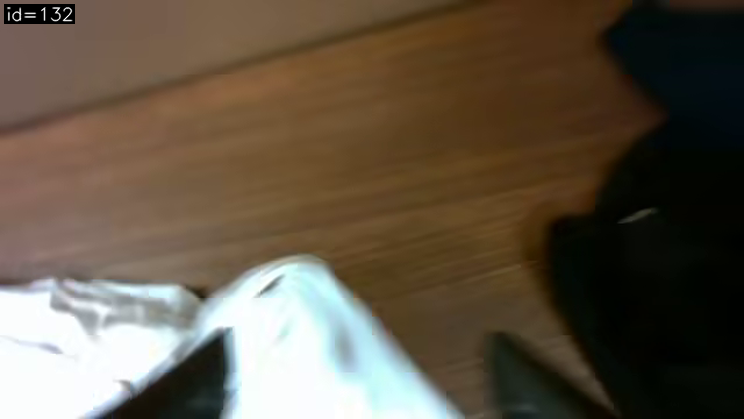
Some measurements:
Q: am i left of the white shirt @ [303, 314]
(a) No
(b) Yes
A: (a)
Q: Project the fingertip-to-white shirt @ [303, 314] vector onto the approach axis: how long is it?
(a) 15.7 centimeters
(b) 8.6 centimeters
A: (b)
